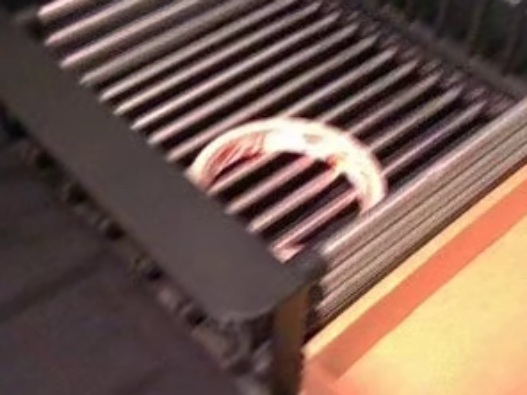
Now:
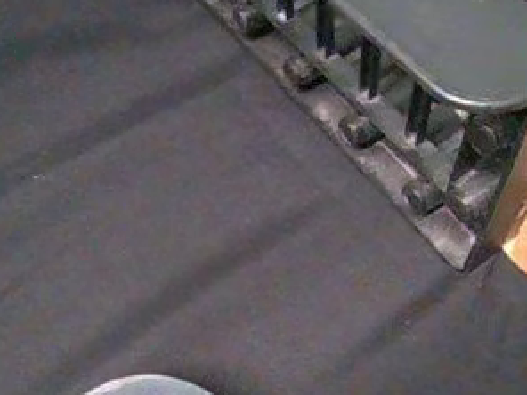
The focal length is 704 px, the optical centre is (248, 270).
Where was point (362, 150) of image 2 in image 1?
[193, 326]
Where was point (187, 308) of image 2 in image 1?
out of view
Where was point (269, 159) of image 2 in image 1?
[124, 336]
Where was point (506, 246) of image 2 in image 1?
out of view
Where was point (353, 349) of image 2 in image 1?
out of view
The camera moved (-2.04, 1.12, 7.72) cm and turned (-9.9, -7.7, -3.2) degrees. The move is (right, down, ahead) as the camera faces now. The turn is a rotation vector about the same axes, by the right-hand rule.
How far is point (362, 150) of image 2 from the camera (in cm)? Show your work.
Match in image 1: (193, 326)
Lens distortion: small
Corrected for the turn = (193, 326) rotated by (9.9, 7.7, 3.2) degrees = (288, 203)
Parallax in x = 288 - 362 = -74 px
Pixels from centre = 288 - 248 = 40 px
Depth = (focal length * move right - pixels from centre * move ahead) / parallax = (704 * (-2.04) - 40 * 7.72) / (-74) = (-1436.16 - 308.8) / (-74) = -1744.96 / (-74) = 23.6 cm
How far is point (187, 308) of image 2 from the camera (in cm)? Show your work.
Match in image 1: out of view, so can't triangulate
Estimated depth ≈ 22.0 cm
